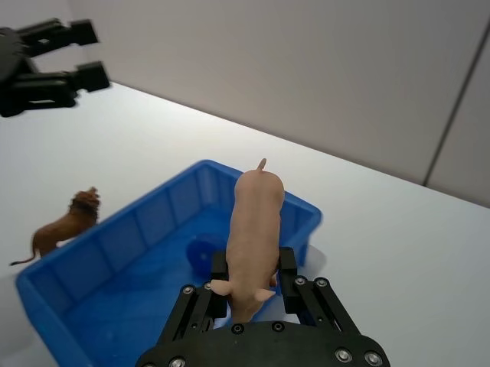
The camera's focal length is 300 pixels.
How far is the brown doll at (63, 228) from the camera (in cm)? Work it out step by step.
True size ≈ 10.5 cm
Opposite edges: (28, 261), (98, 197)
Apparent size = √((98 − 28)² + (261 − 197)²) = 95 px
Distance from the camera = focal length × true size / apparent size = 300 × 10.5 / 95 = 33.2 cm
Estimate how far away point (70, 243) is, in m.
0.292
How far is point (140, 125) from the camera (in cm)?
64.4
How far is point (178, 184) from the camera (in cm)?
37.1
